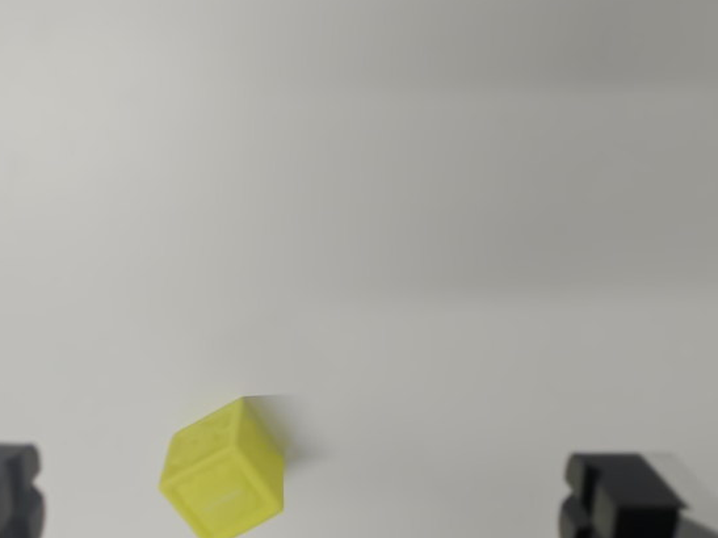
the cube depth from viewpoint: 15.2 in
